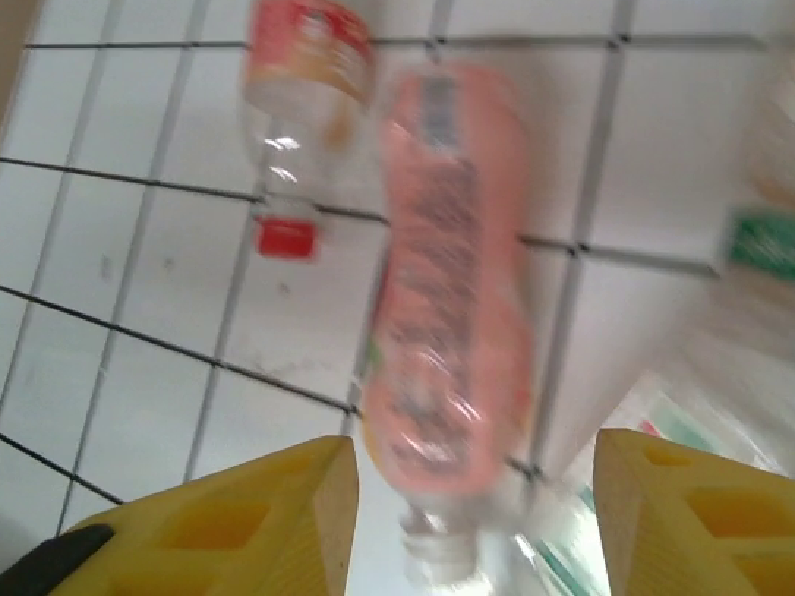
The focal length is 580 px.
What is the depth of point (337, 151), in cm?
32.2
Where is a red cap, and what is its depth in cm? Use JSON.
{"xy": [283, 237], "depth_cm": 28.2}
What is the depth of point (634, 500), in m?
0.07
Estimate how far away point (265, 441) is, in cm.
31.5
